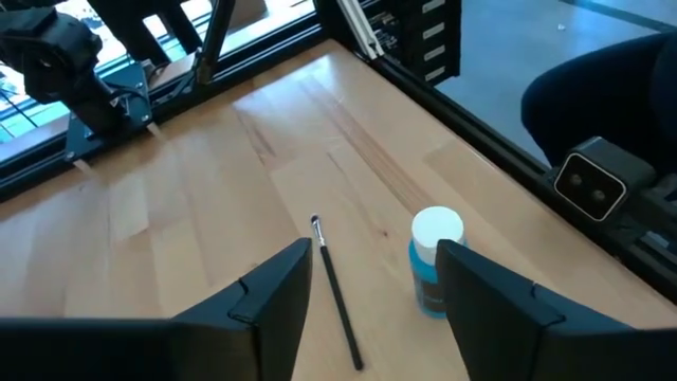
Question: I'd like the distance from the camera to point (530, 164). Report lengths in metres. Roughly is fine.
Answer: 0.31 metres, roughly.

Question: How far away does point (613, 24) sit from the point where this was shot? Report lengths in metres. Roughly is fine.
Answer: Somewhere near 1.64 metres.

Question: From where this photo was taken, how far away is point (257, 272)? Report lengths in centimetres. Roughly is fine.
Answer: 8 centimetres, roughly.

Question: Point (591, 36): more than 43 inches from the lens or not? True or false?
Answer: true

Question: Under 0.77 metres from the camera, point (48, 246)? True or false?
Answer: true

